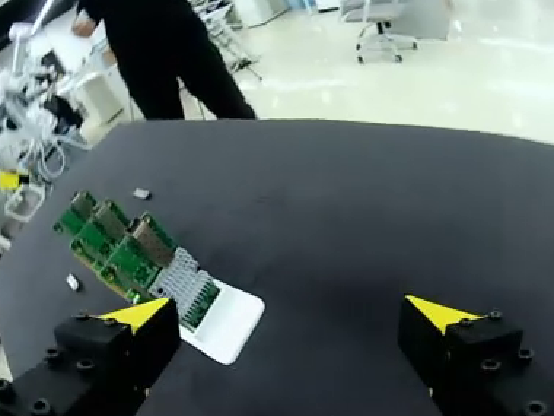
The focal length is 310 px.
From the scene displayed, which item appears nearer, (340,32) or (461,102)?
(461,102)

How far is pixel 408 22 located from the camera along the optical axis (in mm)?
2284

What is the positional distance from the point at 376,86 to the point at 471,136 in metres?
1.872

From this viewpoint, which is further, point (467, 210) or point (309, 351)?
point (467, 210)

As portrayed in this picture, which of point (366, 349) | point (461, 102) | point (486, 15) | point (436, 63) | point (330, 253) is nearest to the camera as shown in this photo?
point (366, 349)

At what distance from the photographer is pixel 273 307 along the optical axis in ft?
0.998

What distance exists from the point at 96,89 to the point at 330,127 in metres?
4.031

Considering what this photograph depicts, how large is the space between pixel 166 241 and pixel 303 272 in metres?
0.148

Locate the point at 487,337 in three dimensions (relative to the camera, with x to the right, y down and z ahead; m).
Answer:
(0.053, 0.034, 0.060)

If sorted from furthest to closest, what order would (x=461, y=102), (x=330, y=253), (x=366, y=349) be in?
(x=461, y=102) → (x=330, y=253) → (x=366, y=349)

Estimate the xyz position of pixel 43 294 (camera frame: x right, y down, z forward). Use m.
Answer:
(-0.462, 0.173, 0.460)

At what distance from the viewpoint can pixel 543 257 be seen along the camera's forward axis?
217 mm

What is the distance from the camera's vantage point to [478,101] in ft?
5.086

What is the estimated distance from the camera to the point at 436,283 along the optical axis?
0.254 metres

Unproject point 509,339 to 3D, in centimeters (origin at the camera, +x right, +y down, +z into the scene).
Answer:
(6.0, 3.6, 5.9)

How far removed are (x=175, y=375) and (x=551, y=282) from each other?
1.283 feet

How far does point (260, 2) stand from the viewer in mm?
4050

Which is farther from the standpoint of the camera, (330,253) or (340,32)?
(340,32)

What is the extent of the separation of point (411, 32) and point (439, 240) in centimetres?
286.7

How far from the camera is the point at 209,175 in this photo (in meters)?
0.499

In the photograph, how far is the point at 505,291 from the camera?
0.218 metres

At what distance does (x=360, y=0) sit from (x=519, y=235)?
8.113ft

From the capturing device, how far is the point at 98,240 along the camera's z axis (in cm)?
25.6
